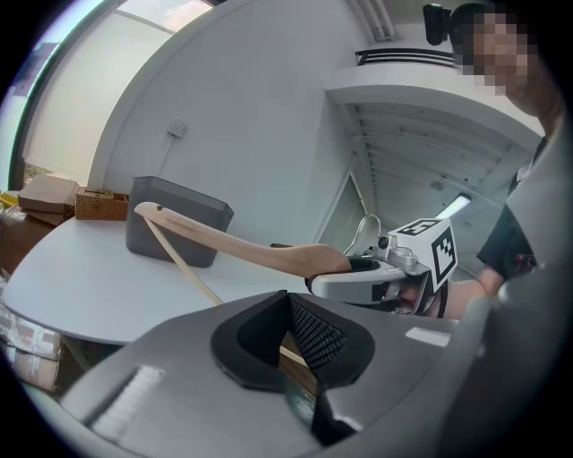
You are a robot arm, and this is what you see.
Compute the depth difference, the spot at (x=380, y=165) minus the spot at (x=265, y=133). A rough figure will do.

Just about 1331 mm.

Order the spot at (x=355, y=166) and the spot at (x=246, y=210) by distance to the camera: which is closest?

The spot at (x=246, y=210) is closest.

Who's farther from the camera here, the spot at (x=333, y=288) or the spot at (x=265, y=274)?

The spot at (x=265, y=274) is further.

